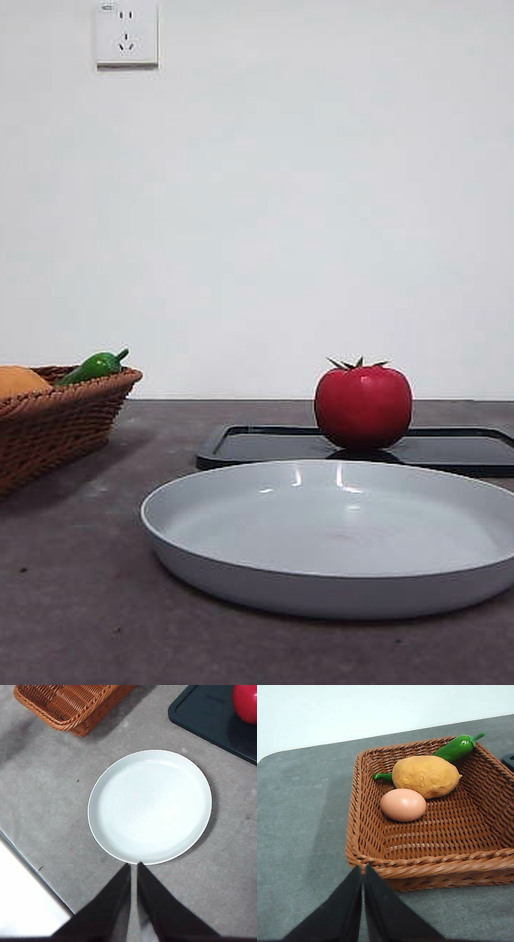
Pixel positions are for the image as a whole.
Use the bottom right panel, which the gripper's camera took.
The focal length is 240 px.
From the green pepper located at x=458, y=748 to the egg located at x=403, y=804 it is 142 mm.
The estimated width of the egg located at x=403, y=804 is 59 mm.
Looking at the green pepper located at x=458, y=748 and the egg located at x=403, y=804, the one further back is the green pepper.
